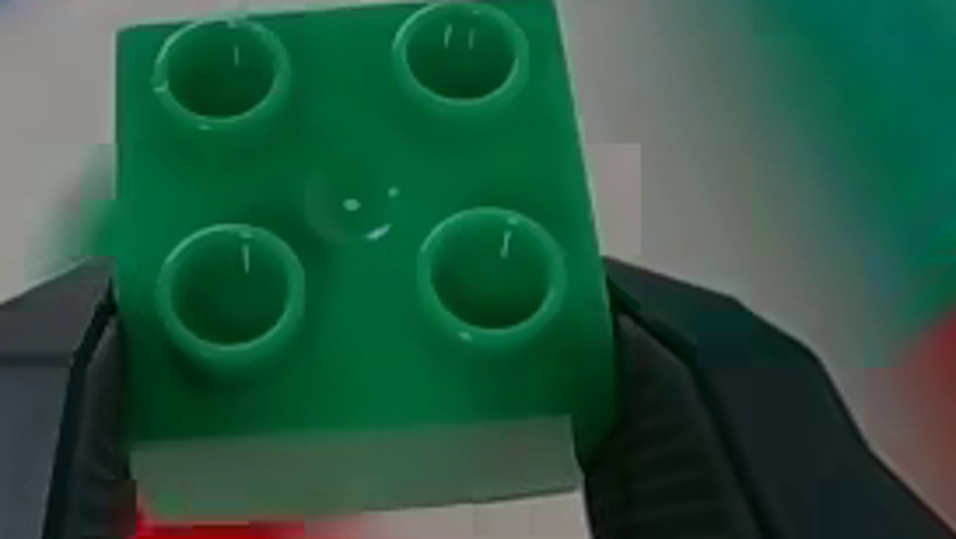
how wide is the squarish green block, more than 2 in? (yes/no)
no
